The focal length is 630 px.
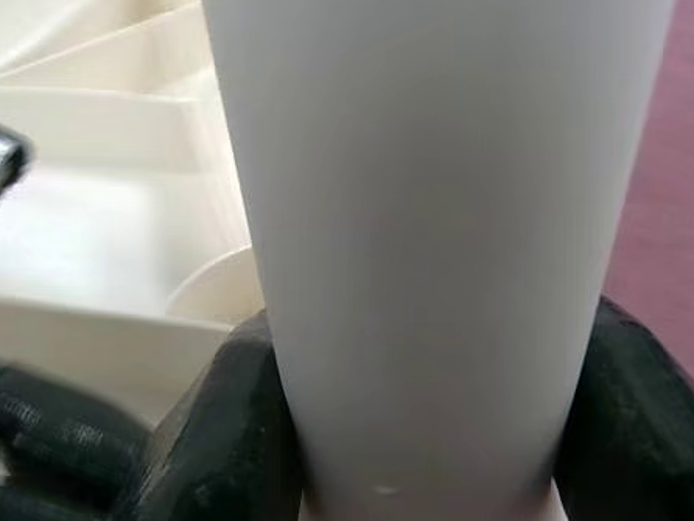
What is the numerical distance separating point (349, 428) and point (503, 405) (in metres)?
0.015

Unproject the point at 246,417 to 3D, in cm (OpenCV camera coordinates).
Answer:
(-1.0, 1.6, 6.4)

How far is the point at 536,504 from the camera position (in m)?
0.073

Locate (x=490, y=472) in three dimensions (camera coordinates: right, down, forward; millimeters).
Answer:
(15, 22, 65)

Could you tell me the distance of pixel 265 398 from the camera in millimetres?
67

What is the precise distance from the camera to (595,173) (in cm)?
5.2

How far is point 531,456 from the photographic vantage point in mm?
66

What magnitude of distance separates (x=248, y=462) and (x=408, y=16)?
4.2 cm

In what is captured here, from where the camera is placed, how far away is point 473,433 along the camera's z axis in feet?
0.199

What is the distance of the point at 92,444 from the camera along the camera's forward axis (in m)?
0.121

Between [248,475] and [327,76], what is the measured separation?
37mm

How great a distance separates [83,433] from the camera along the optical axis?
12.2 centimetres

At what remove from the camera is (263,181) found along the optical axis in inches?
2.21

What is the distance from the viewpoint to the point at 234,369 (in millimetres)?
71

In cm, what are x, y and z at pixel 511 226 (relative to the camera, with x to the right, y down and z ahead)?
(1.3, -0.3, 5.2)

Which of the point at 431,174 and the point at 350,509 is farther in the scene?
the point at 350,509

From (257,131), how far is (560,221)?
2.7 centimetres

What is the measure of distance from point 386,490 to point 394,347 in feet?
0.067

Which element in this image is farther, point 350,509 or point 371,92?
point 350,509

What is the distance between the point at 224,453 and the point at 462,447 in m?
0.023
